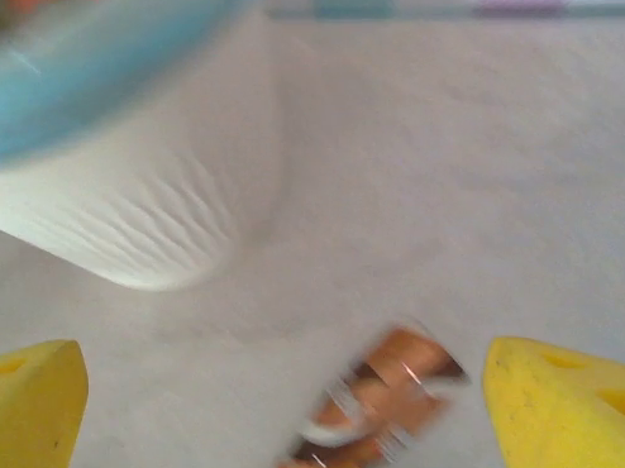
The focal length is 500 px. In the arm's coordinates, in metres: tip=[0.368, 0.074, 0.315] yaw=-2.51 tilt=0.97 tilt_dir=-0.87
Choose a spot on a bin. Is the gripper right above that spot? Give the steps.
Bin: at (110, 137)
Spot straight below the gripper: (322, 427)
Gap right in the picture: about -0.081 m
Gap up in the picture: about 0.106 m
Picture right, in the arm's axes = (cos(yaw), sin(yaw)) = (cos(-2.51), sin(-2.51)) = (-0.807, -0.590)
Picture up, in the arm's axes = (-sin(yaw), cos(yaw)) = (0.590, -0.807)
Move = gap right * picture right + gap up * picture up = -0.081 * (-0.807, -0.590) + 0.106 * (0.590, -0.807) = (0.128, -0.038) m
Target = tip + move = (0.368, 0.074) + (0.128, -0.038) = (0.496, 0.036) m
Distance to move = sqrt(0.128^2 + (-0.038)^2) = 0.134 m
Lined up (within 0.02 m)? 0.134 >= 0.02, so no
